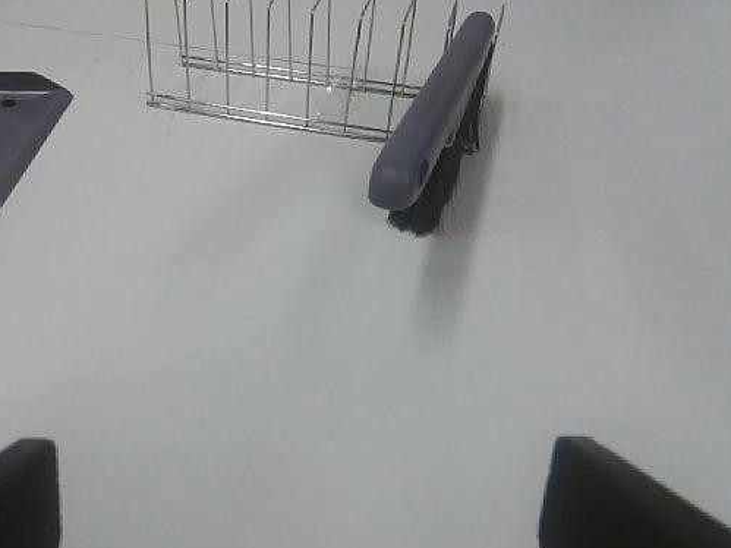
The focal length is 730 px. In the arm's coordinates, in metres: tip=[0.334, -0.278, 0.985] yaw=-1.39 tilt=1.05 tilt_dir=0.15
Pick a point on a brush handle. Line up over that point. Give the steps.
Brush handle: pixel (407, 158)
Spot straight below the gripper: below the picture
Gap right in the picture ≈ 0.075 m
Gap up in the picture ≈ 0.269 m
Picture right, in the arm's axes = (cos(yaw), sin(yaw)) = (cos(-1.39), sin(-1.39)) = (0.180, -0.984)
Picture up, in the arm's axes = (-sin(yaw), cos(yaw)) = (0.984, 0.180)
Move = gap right * picture right + gap up * picture up = 0.075 * (0.180, -0.984) + 0.269 * (0.984, 0.180) = (0.278, -0.025) m
Target = tip + move = (0.334, -0.278) + (0.278, -0.025) = (0.612, -0.303) m
Distance to move = sqrt(0.278^2 + (-0.025)^2) = 0.279 m
Lined up already (within 0.02 m)? 0.279 >= 0.02, so no
